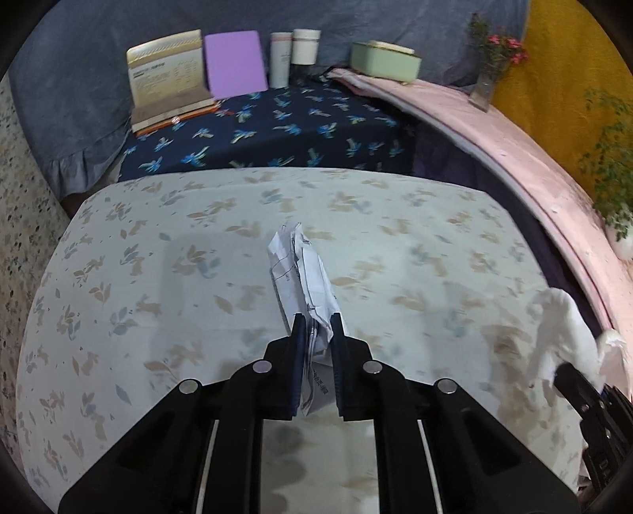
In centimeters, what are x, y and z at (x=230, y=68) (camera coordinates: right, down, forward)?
(-24.0, -51.8, 49.2)

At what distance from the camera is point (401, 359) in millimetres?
159

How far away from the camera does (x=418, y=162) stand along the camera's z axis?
2.121ft

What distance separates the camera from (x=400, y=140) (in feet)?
1.879

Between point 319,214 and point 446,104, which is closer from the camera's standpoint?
point 319,214

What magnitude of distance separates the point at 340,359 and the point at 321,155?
473 mm

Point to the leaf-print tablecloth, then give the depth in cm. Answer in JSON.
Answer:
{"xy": [158, 276], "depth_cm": 18.1}

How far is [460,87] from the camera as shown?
0.792 meters

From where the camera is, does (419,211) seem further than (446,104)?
No

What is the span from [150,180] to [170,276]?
17.7 cm

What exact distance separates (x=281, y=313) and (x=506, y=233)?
310mm

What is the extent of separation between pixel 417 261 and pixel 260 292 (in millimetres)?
143

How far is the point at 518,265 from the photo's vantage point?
228mm

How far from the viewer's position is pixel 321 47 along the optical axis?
0.564 meters

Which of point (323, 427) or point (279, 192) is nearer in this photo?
point (323, 427)

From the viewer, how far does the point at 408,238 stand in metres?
0.230

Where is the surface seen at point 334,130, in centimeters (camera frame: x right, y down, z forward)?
(3.5, -25.9, 45.4)

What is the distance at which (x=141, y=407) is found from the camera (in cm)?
11.4
